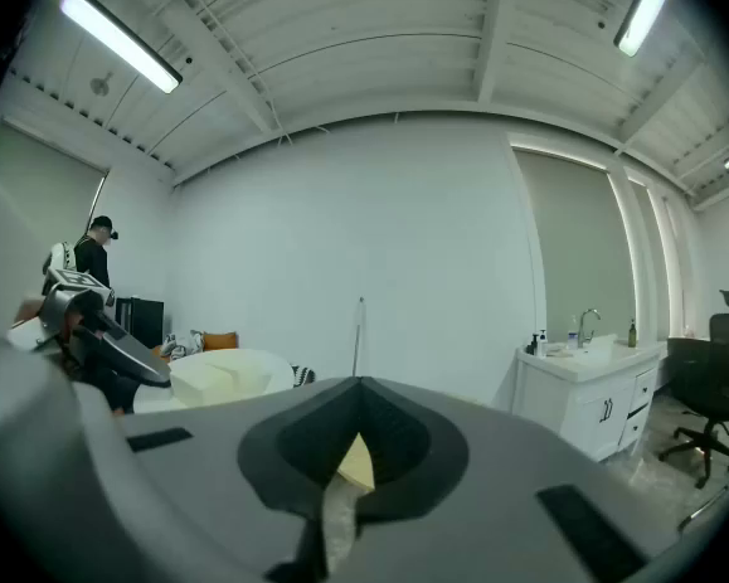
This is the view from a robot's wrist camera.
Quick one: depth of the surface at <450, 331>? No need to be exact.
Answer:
106 cm
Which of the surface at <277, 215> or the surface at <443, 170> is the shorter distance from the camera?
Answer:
The surface at <443, 170>
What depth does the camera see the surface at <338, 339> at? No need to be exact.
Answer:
119 cm
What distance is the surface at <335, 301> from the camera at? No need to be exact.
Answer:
121 cm
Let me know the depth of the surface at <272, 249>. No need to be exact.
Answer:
135 cm
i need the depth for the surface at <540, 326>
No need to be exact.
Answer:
93 cm
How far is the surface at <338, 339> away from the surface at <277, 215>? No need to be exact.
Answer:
106 cm
